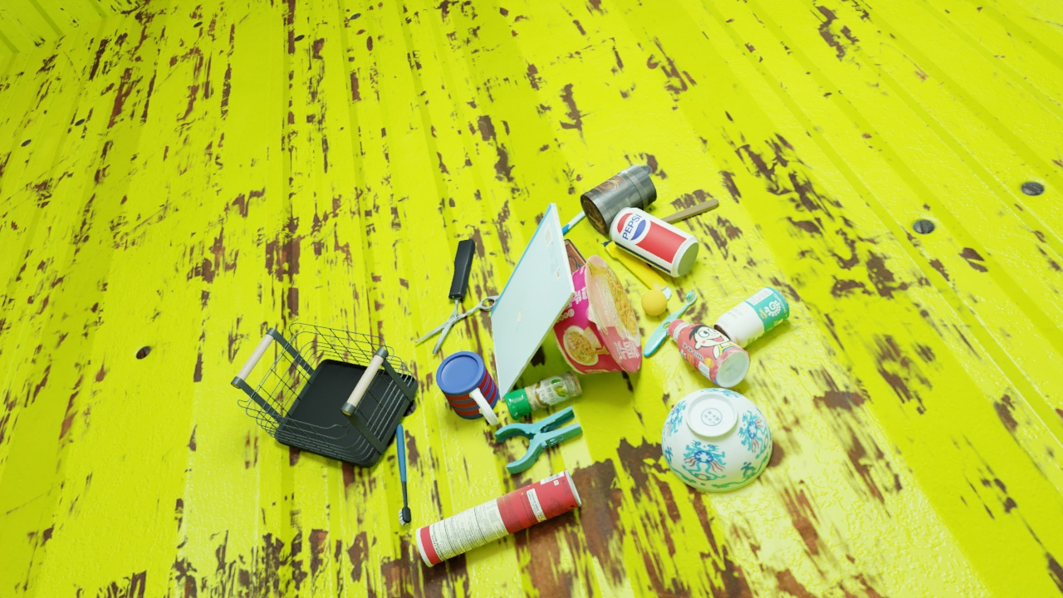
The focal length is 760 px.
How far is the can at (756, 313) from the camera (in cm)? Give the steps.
Edges: (726, 335), (782, 295)
Actual size ≈ 9.9 cm
Apparent size = √((782 − 726)² + (335 − 295)²) = 69 px
Distance from the camera = focal length × actual size ÷ apparent size = 760 × 9.9 ÷ 69 = 109.0 cm
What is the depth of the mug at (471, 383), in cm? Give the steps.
Edges: (457, 352), (495, 426)
Actual size ≈ 12.3 cm
Apparent size = √((495 − 457)² + (426 − 352)²) = 83 px
Distance from the camera = focal length × actual size ÷ apparent size = 760 × 12.3 ÷ 83 = 112.6 cm
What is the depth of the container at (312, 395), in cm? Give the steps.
Edges: (242, 365), (410, 411)
Actual size ≈ 26.6 cm
Apparent size = √((410 − 242)² + (411 − 365)²) = 174 px
Distance from the camera = focal length × actual size ÷ apparent size = 760 × 26.6 ÷ 174 = 116.2 cm
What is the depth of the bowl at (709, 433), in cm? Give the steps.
Edges: (660, 440), (772, 440)
Actual size ≈ 14.6 cm
Apparent size = 772 − 660 = 112 px
Distance from the camera = focal length × actual size ÷ apparent size = 760 × 14.6 ÷ 112 = 99.1 cm
